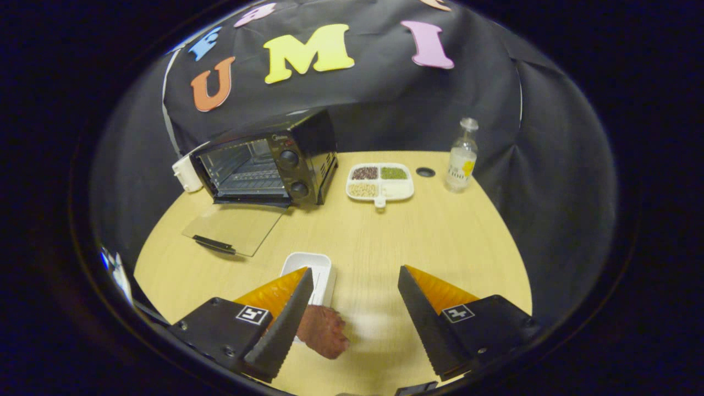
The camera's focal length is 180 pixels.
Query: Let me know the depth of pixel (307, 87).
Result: approximately 514 mm
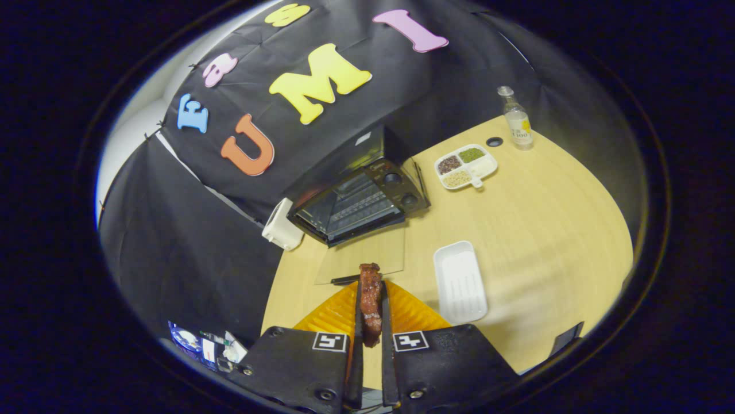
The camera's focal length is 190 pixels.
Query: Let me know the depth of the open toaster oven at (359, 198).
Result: approximately 597 mm
